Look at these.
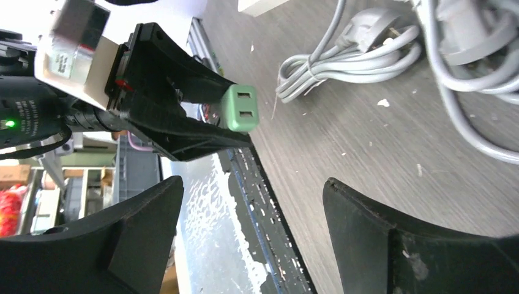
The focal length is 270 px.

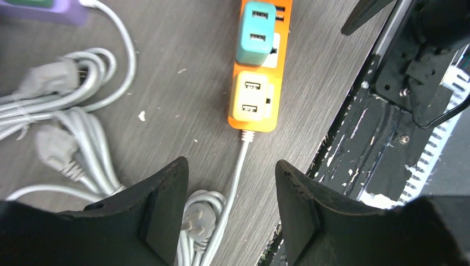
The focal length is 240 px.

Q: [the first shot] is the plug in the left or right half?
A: right
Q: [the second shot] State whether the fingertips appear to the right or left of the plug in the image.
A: right
